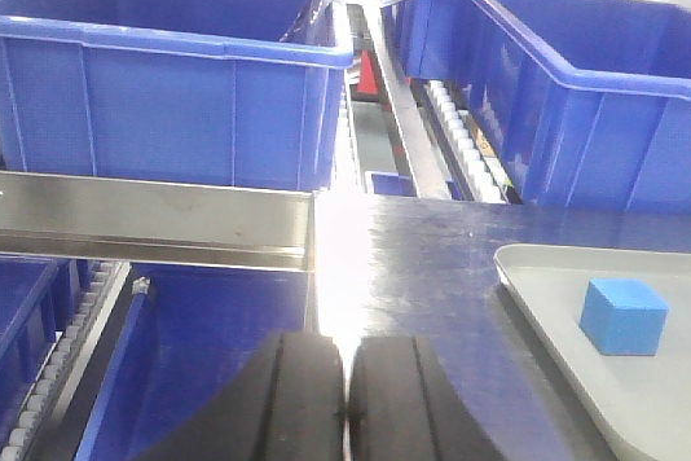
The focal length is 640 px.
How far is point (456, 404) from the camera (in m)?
0.10
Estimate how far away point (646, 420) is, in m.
0.34
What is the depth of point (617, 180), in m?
0.64
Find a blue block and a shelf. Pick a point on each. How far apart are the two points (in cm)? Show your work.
Blue block: pixel (625, 315), depth: about 38.3 cm
Shelf: pixel (128, 210), depth: about 63.7 cm
Offset across the image: about 38.4 cm
Depth offset = 63.7 - 38.3 = 25.4 cm
Total distance = sqrt(offset across the image^2 + depth offset^2) = sqrt(38.4^2 + 25.4^2) = 46.0 cm
